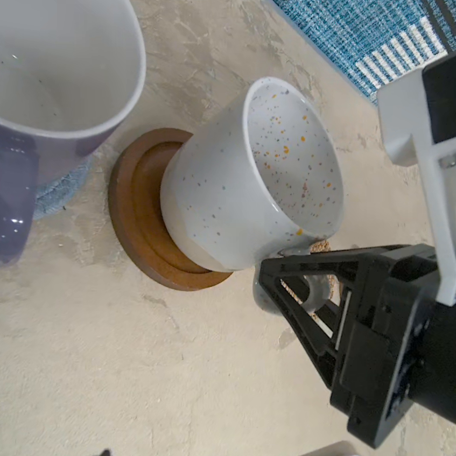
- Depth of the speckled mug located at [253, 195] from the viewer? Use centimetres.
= 17.9
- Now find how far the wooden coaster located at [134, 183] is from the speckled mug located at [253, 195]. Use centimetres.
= 9.5
